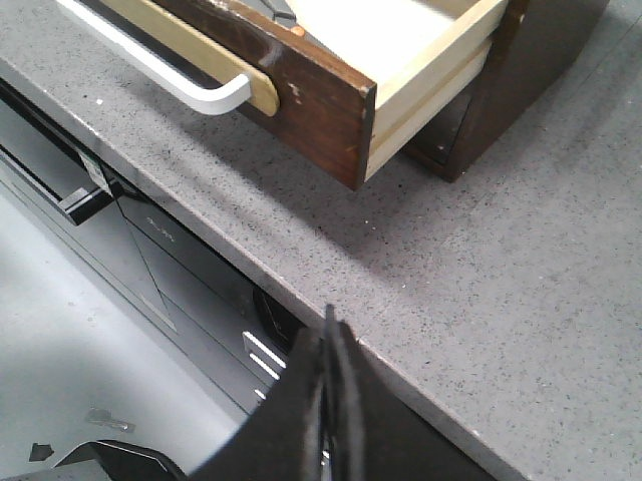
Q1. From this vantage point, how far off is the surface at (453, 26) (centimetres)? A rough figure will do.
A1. The depth is 29 cm.

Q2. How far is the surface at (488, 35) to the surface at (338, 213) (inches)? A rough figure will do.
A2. Estimated: 7 in.

